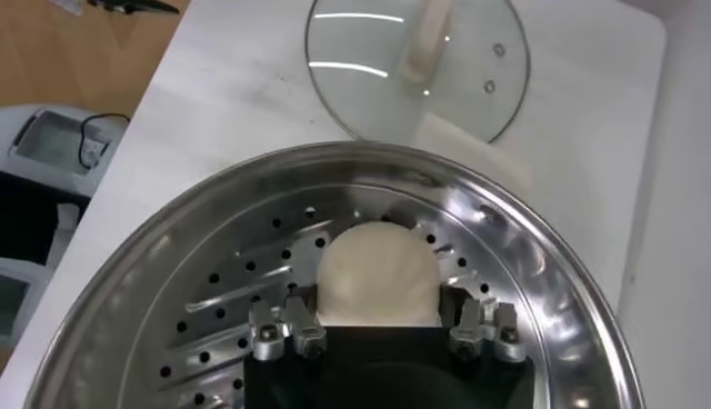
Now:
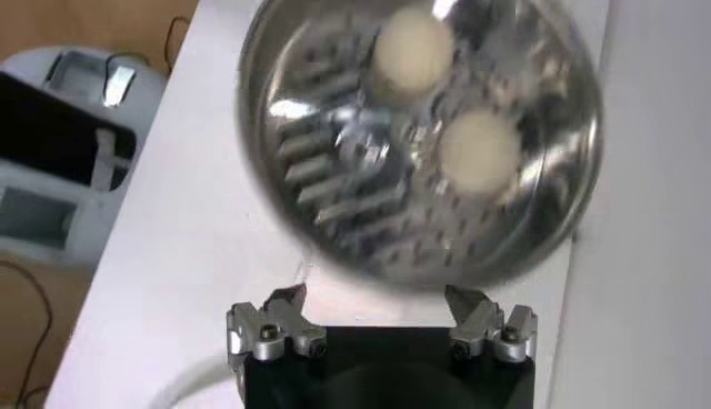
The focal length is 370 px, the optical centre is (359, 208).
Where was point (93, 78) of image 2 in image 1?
[72, 136]
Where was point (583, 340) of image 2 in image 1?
out of view
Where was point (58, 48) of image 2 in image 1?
[36, 107]
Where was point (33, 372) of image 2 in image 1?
out of view
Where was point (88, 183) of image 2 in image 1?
[43, 263]
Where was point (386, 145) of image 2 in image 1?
out of view
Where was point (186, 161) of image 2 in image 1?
hidden
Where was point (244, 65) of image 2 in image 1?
[45, 394]
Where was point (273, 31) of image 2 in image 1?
[131, 291]
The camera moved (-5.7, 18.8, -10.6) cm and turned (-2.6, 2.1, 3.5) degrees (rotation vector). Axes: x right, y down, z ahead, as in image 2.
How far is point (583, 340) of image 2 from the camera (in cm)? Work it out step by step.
Same point in image 1: out of view, so can't triangulate
Depth by eye ≈ 50.2 cm
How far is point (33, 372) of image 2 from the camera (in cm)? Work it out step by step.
Same point in image 1: out of view, so can't triangulate
Depth by eye ≈ 100.9 cm
